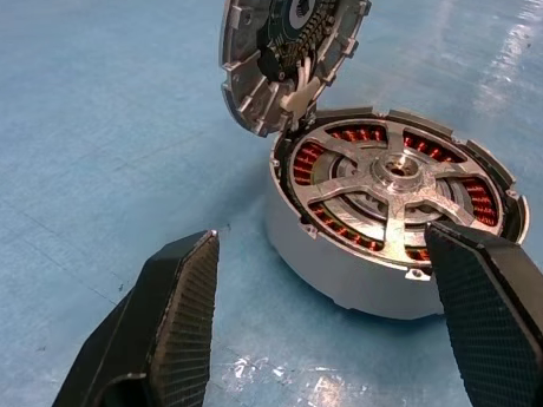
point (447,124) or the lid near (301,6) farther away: point (447,124)
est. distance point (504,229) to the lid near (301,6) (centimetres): 10.2
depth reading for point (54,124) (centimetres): 21.1
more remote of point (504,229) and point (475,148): point (475,148)
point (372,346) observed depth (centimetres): 14.7
